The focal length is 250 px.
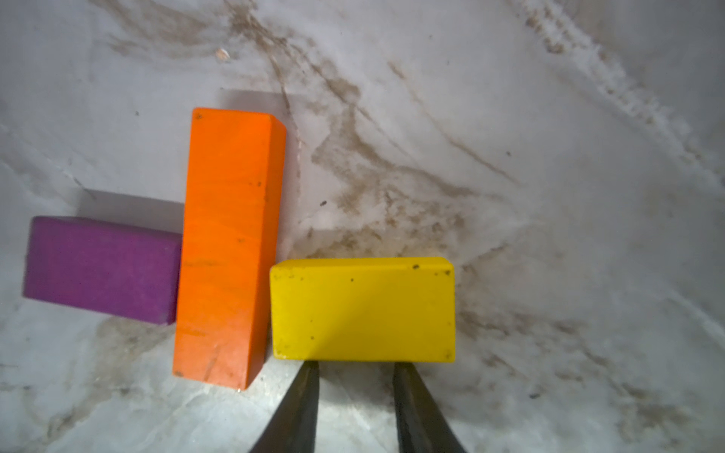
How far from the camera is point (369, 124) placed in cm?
9.5

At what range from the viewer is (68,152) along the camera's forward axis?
10.5cm

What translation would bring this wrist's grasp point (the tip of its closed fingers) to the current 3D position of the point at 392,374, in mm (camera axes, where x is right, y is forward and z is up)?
(13, 2, -3)

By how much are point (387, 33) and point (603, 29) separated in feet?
0.24

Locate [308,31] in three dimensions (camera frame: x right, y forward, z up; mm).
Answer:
(-18, 95, 67)

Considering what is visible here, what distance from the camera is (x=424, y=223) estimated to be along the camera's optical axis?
94 mm

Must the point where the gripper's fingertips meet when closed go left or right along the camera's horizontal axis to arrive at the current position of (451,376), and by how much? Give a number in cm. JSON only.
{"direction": "right", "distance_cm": 3.5}

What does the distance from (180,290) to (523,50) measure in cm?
14.4

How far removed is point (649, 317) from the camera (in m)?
0.09

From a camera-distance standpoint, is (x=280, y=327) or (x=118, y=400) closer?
(x=280, y=327)

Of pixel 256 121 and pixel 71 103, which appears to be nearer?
pixel 256 121

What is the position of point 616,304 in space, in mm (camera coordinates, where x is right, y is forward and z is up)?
(92, 90, -27)

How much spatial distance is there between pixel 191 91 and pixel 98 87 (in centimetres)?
4.0

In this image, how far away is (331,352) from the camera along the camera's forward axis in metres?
0.08

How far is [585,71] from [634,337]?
0.09 metres

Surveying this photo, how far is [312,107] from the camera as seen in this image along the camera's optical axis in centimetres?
9.6

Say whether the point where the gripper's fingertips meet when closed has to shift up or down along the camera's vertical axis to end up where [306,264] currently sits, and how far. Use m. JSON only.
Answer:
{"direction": "up", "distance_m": 0.038}

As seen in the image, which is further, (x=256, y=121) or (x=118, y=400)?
(x=118, y=400)

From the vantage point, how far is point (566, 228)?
9.0 cm

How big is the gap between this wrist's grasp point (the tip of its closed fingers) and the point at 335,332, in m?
0.02

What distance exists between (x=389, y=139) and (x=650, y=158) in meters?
0.09

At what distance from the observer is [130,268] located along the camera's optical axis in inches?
3.53

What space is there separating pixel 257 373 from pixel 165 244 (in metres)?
0.06

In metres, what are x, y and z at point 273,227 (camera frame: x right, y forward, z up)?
(-0.031, 0.093, -0.001)

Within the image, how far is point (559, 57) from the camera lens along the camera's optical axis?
88 millimetres
